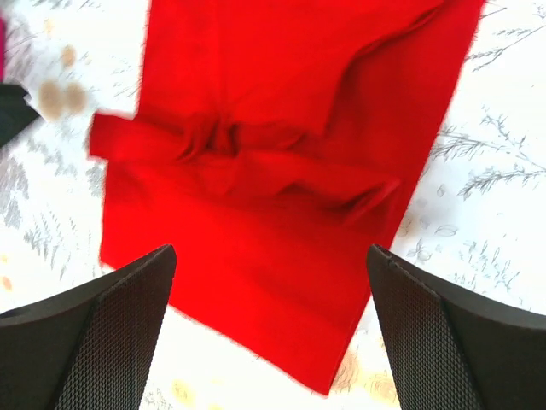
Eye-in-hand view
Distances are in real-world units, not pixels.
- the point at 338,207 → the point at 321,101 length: 6.6 centimetres
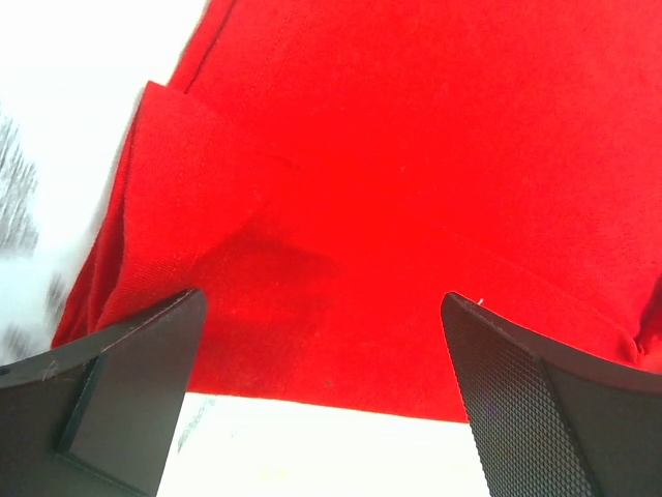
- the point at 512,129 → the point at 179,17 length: 15.5 centimetres
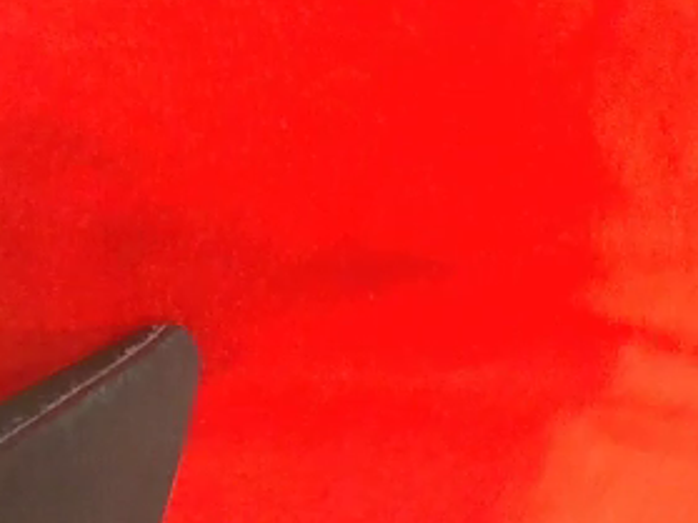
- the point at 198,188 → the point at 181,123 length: 1.0 centimetres
